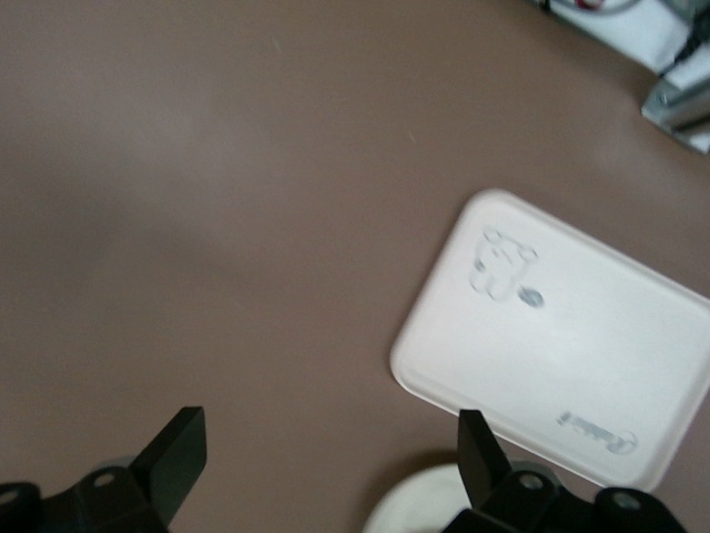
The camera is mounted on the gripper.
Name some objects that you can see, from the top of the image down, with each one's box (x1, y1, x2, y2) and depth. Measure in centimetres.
- metal bracket: [641, 78, 710, 151]; 40.7 cm
- white plastic tray: [392, 191, 710, 491]; 43.9 cm

